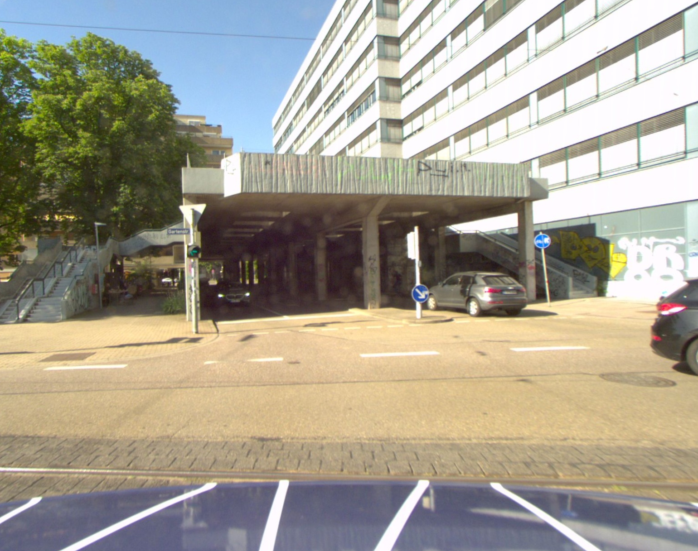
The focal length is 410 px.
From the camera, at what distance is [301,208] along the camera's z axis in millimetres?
18061

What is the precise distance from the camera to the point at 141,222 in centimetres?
3819

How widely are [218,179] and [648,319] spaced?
12.9m

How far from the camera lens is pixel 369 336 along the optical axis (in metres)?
11.5

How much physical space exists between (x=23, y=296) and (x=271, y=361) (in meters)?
17.0

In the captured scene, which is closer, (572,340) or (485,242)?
(572,340)

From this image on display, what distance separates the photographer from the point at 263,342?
10.9m

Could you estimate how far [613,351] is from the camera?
908 centimetres

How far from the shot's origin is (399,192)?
16.6 meters

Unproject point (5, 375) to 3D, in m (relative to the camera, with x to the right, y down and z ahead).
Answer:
(-6.74, 1.96, 7.12)

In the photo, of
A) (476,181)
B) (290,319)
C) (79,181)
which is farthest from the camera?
(79,181)

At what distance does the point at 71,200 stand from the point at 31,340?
22.1 meters

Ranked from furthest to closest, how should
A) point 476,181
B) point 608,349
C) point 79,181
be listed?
point 79,181, point 476,181, point 608,349

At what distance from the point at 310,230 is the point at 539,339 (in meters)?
17.2

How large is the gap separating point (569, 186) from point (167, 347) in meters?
21.5

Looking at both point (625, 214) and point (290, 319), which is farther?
point (625, 214)

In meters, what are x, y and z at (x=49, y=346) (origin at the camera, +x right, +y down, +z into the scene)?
(-8.25, 1.95, 10.17)

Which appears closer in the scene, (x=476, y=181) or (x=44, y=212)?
(x=476, y=181)

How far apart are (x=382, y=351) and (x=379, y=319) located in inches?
260

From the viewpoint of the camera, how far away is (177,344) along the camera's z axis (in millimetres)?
10587

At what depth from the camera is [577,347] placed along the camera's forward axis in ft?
31.2

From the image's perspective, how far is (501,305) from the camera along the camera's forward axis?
1405cm

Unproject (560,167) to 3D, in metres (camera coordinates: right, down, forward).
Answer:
(10.87, -5.70, 23.87)
